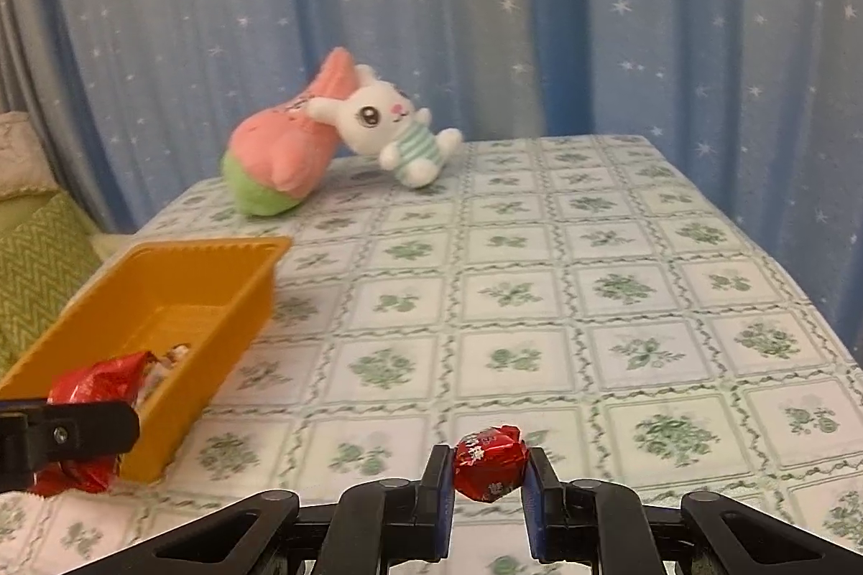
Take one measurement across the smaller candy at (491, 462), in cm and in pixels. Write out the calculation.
Physical size ≈ 1.9 cm
Edge pixels: (491, 428), (491, 502)
Apparent size = 502 - 428 = 74 px
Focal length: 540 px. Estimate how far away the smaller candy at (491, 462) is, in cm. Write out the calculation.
Depth = focal length × physical size / apparent size = 540 × 1.9 / 74 = 13.9 cm
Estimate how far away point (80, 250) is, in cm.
110.1
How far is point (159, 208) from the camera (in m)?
1.265
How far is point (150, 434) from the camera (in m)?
0.302
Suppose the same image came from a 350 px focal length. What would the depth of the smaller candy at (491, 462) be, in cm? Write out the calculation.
Depth = focal length × physical size / apparent size = 350 × 1.9 / 74 = 9.0 cm
